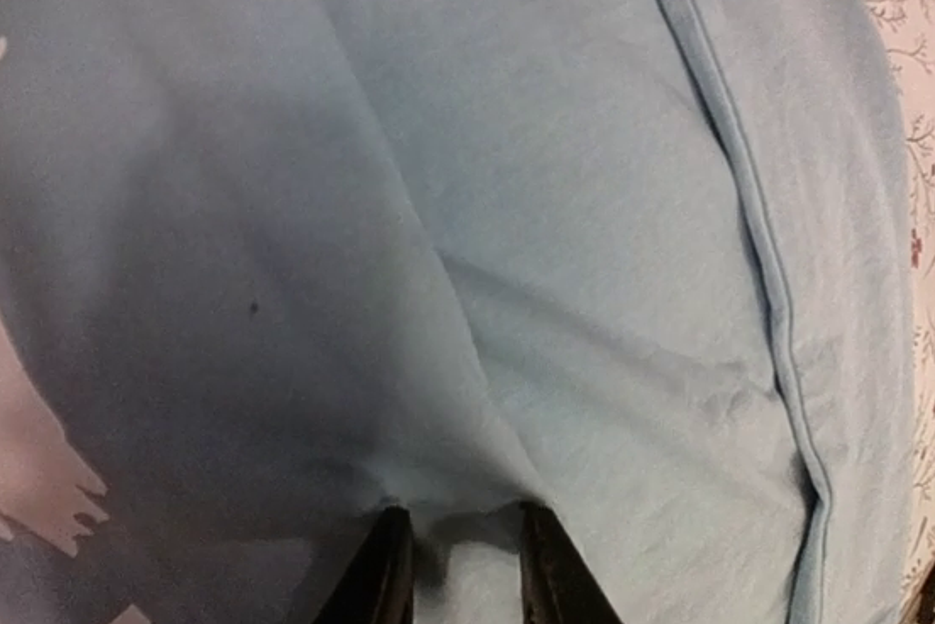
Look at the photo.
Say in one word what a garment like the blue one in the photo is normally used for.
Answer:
Wearing
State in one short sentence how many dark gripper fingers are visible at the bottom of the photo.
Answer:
There are two dark gripper fingers visible.
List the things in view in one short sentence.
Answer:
A light blue garment with a pale print, a patterned cloth beneath it, and two dark gripper fingers are in view.
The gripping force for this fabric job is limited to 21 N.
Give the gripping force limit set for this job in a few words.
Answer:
21 N
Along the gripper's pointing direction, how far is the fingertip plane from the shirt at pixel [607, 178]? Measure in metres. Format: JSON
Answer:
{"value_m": 0.05}
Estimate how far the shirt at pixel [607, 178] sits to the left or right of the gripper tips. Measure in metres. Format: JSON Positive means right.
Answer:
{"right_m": 0.03}
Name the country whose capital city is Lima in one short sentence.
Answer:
Lima is the capital of Peru.
